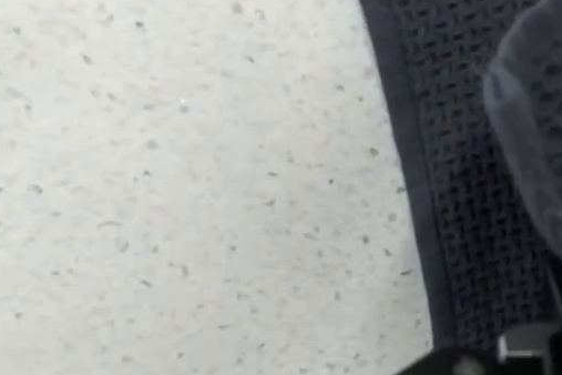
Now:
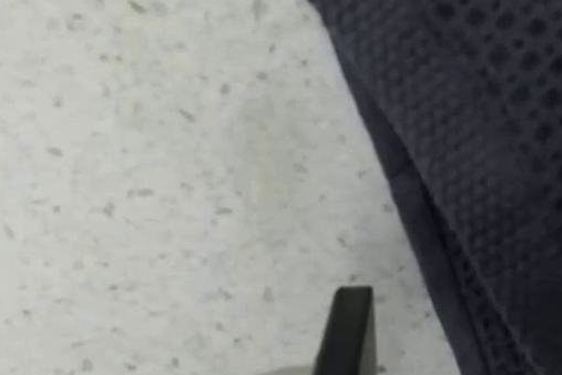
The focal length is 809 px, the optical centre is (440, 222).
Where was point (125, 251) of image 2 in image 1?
out of view
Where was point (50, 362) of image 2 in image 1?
out of view
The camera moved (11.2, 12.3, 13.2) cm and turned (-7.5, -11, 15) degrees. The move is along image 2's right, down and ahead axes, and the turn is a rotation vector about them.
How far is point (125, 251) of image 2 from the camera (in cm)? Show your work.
In image 1: out of view, so can't triangulate
Depth ~ 18.3 cm
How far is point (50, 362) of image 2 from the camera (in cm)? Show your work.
In image 1: out of view, so can't triangulate
Depth ~ 19.7 cm
